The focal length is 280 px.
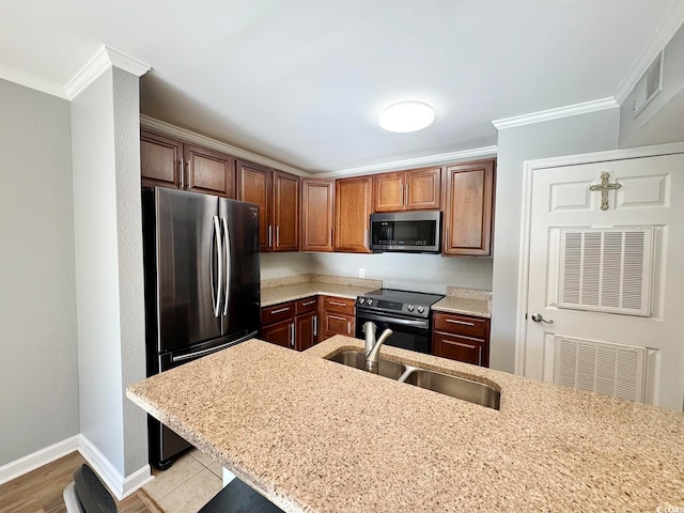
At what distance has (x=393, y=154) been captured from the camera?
3031 millimetres

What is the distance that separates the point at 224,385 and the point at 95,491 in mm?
451

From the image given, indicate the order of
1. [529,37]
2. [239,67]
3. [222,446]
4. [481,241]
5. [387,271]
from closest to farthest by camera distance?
[222,446] < [529,37] < [239,67] < [481,241] < [387,271]

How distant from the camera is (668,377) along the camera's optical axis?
5.76ft

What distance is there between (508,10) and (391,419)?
164 centimetres

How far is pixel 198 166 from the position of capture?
7.60 ft

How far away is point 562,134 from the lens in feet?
6.55

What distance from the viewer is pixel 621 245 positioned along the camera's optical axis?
6.05 ft

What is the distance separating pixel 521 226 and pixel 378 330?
160 centimetres

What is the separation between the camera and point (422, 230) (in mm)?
2836

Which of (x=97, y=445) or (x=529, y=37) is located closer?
(x=529, y=37)

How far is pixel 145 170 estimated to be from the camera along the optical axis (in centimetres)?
199

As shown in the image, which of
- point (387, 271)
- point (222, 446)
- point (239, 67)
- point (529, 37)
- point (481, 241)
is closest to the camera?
point (222, 446)

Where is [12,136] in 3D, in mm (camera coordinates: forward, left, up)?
(1687, 1966, 717)

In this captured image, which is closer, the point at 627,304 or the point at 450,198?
the point at 627,304

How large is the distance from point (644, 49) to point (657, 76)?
0.55 feet

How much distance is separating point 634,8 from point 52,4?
94.9 inches

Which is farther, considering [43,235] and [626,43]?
[43,235]

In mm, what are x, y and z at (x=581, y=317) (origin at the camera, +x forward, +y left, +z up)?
(1979, -1679, -430)

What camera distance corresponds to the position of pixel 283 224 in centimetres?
322

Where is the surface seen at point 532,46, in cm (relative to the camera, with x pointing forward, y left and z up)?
(139, -94, 103)

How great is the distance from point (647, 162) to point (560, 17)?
1.19m

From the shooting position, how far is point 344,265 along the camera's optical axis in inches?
153
